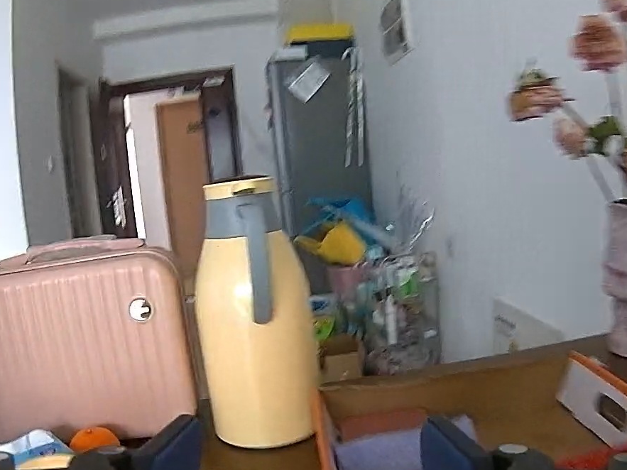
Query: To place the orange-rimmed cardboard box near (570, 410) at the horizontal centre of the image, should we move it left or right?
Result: Left.
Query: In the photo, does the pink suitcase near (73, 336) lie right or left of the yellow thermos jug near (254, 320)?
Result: Left.
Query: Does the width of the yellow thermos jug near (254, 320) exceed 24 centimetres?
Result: Nope.
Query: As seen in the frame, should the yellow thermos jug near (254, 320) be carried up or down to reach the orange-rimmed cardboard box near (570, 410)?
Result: Down.
